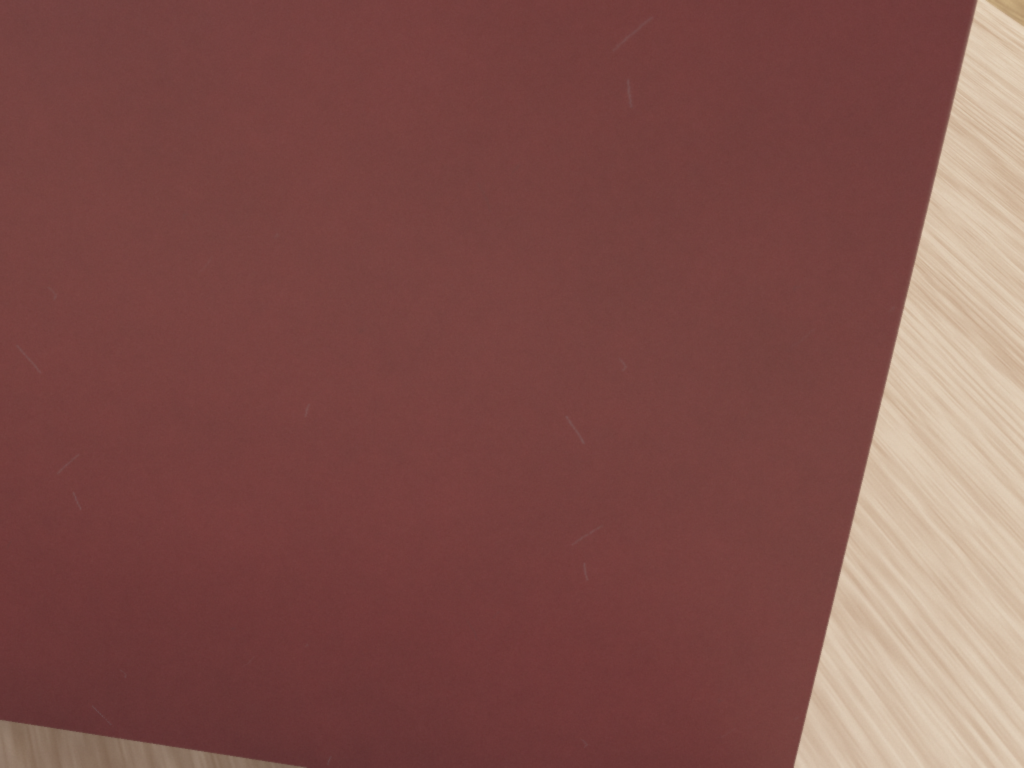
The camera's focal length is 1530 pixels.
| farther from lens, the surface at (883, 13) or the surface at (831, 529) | The surface at (831, 529) |
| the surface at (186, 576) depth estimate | 8.3 inches |
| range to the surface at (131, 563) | 8.3 inches |
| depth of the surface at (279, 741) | 9.1 inches |
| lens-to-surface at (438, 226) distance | 6.7 inches |
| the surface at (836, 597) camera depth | 10.5 inches |
